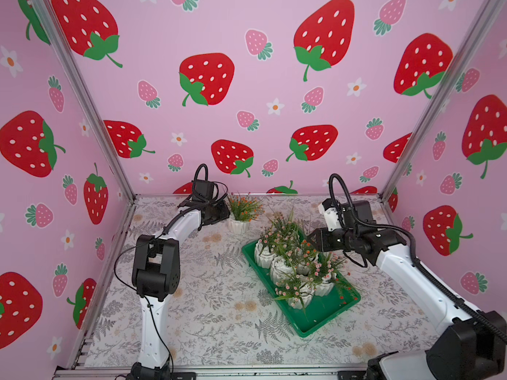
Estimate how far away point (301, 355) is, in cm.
80.9
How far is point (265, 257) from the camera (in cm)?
94.2
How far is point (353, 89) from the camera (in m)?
0.906
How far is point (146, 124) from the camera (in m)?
1.001
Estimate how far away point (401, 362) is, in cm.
58.0
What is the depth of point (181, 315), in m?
0.888
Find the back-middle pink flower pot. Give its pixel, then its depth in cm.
(282, 232), 92.9 cm
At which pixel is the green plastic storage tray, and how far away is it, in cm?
(323, 310), 89.4 cm
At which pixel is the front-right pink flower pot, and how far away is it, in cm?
(325, 288), 88.1 cm
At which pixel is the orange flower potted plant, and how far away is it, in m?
(310, 252), 0.864 m
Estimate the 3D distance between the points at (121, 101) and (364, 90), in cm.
84.3
